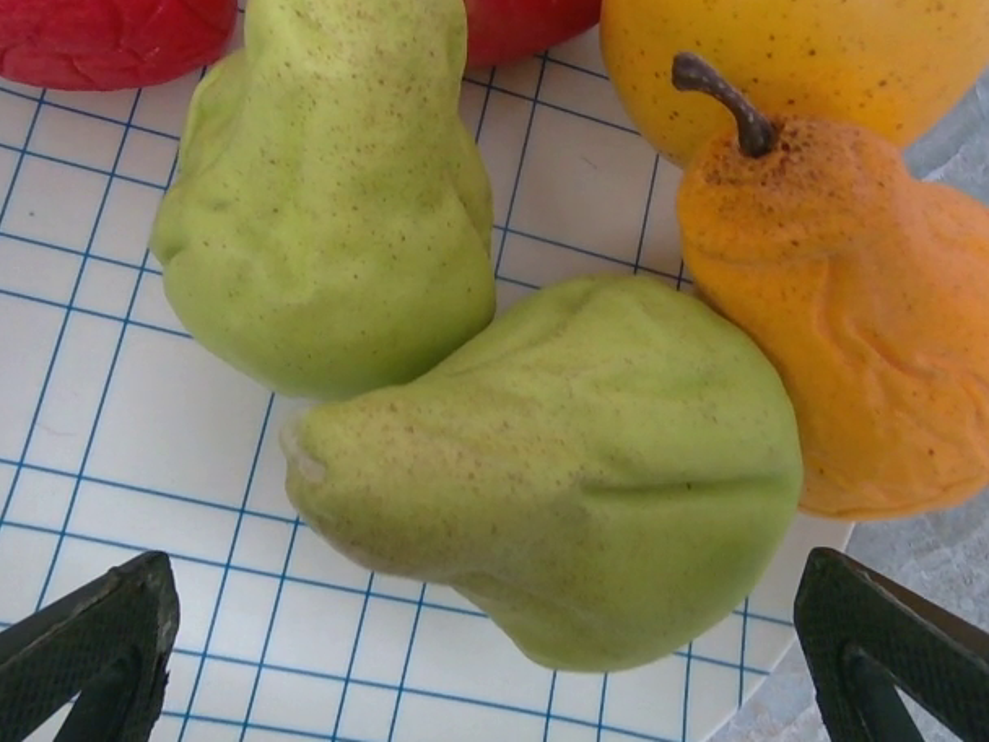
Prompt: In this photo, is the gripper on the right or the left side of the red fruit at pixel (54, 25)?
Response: Right.

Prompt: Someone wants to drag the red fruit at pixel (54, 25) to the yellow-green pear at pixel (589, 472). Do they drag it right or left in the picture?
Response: Right.

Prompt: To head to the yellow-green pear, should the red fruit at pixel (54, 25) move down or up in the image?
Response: Down.

